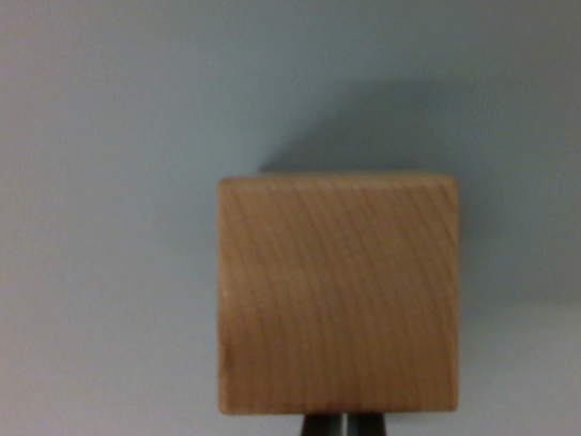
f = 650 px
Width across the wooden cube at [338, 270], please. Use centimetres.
I'd say 4.3 centimetres.
